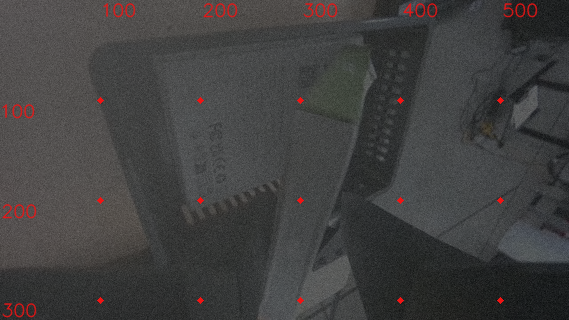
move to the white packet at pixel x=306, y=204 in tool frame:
Left 0.4cm, up 1.5cm, back 2.5cm.
